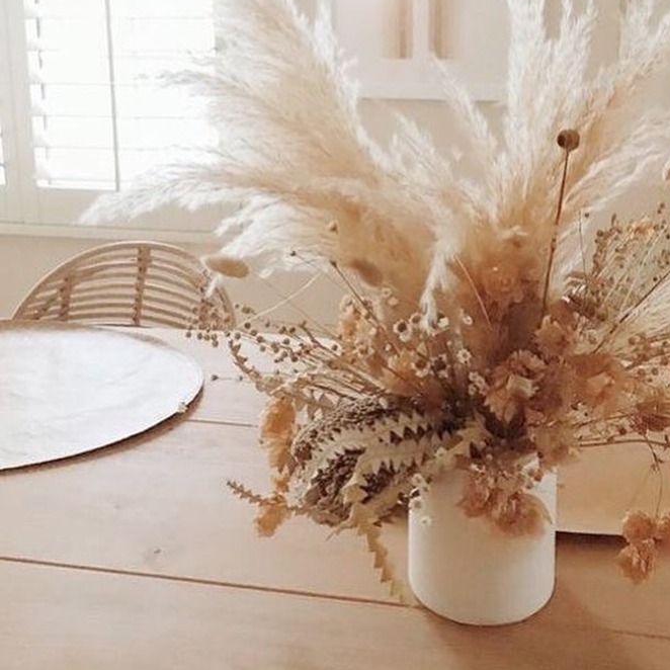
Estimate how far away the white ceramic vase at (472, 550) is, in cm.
102.2
